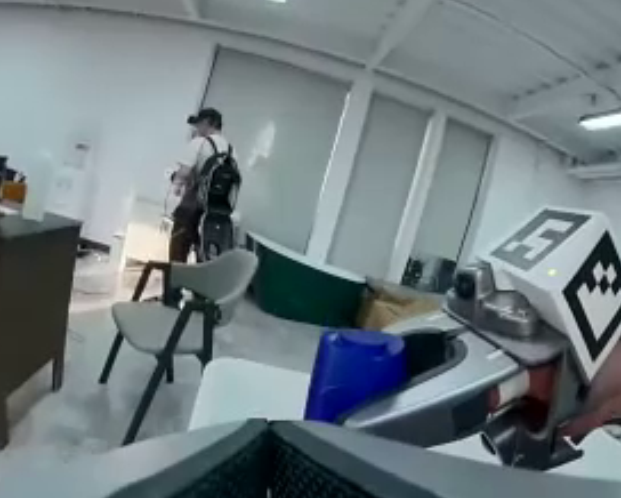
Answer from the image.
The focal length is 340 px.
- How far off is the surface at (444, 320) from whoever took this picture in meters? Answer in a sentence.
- The depth is 0.24 m.
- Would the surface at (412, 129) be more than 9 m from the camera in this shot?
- no
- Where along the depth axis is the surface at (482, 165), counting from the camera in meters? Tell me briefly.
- Roughly 4.15 m.
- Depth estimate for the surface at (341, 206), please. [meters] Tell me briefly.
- Estimated at 3.98 m.
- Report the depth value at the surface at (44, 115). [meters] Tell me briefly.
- 3.14 m from the camera.
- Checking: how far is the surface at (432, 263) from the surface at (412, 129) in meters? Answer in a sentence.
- I get 1.64 m.
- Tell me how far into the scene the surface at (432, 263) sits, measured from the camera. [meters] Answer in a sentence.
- That's 4.21 m.
